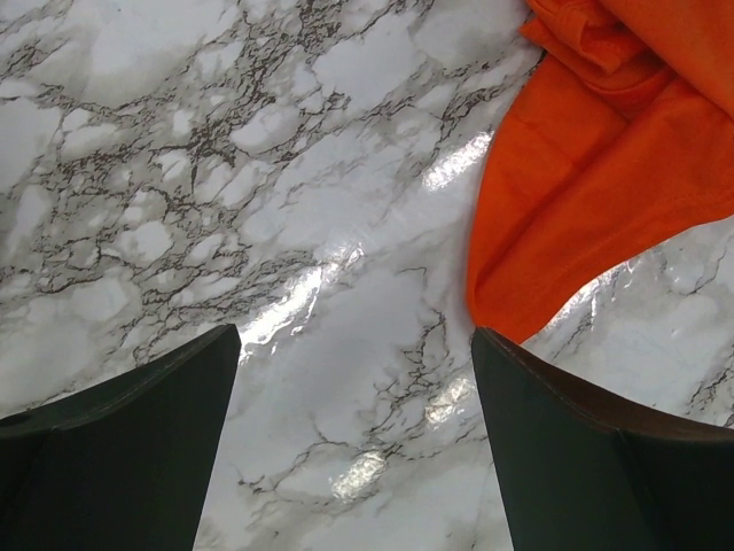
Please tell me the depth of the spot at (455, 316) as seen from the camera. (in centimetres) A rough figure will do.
25 centimetres
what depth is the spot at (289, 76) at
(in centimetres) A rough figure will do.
25 centimetres
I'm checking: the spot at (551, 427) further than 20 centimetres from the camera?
no
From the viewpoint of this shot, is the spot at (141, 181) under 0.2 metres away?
no
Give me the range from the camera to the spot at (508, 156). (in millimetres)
240 millimetres
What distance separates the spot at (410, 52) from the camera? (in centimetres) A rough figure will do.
25 centimetres
